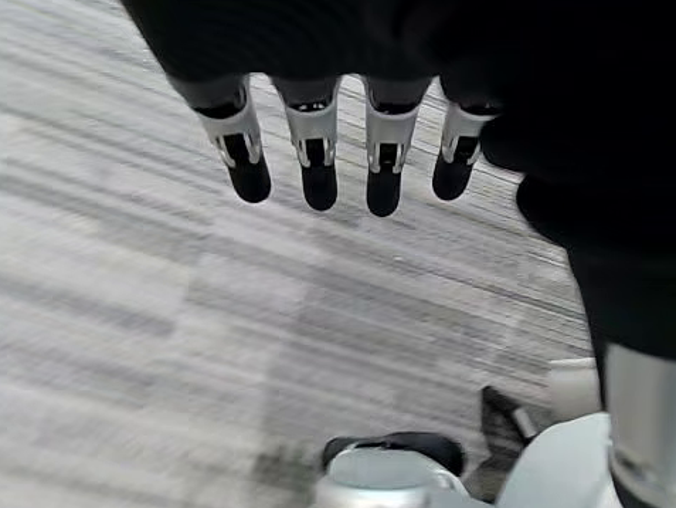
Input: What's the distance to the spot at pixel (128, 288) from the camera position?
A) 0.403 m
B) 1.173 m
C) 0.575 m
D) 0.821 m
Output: C)
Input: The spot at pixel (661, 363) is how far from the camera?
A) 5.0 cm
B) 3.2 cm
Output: A)
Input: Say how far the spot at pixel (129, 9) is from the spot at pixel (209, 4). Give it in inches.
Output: 0.7 in
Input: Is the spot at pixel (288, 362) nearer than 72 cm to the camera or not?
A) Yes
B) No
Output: A)
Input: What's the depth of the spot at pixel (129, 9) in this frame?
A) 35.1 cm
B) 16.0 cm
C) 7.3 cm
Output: C)
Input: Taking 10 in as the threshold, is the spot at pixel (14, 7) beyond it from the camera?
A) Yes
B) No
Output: A)
